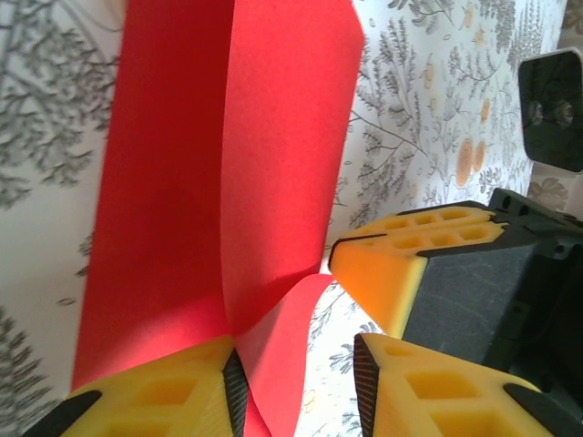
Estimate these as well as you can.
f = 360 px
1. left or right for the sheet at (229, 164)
Left.
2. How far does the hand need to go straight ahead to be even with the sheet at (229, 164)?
0.031 meters.
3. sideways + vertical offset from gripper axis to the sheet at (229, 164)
Left: 0.021 meters; up: 0.041 meters.
